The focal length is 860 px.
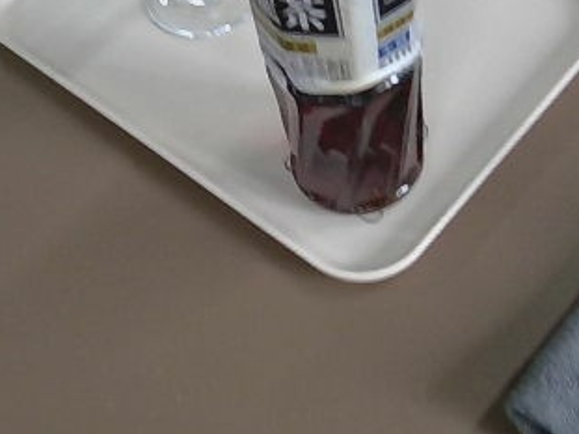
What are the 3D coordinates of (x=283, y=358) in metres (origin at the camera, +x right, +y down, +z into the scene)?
(-0.003, 0.066, 0.399)

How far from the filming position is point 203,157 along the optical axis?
46.1 centimetres

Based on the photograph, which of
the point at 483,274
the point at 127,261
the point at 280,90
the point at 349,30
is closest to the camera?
the point at 349,30

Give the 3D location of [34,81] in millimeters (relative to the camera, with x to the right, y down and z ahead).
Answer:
(-150, -80, 509)

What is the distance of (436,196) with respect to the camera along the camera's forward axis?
0.429 meters

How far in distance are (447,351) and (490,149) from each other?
0.112m

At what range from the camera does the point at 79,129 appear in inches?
19.11

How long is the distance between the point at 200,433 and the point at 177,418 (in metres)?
0.013

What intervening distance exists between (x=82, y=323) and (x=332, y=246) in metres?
0.128

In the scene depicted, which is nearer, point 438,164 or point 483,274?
point 483,274

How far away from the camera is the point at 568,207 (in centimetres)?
41.8

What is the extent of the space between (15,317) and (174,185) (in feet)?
0.342

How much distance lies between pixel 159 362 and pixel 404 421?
0.388 ft

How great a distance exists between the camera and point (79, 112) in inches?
19.37

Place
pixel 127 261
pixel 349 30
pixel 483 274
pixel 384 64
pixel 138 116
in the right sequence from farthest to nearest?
pixel 138 116 → pixel 127 261 → pixel 483 274 → pixel 384 64 → pixel 349 30

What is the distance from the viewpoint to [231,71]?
1.603 ft

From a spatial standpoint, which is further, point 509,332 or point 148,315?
point 148,315

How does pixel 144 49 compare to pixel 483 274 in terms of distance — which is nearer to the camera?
pixel 483 274

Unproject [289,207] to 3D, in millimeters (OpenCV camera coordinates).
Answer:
(0, -5, 438)

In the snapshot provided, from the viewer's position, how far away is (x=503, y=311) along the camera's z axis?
1.296ft

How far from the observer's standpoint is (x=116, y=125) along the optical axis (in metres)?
0.483

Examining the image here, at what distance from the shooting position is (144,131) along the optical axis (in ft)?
1.563

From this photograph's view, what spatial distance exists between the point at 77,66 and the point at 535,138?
0.263m
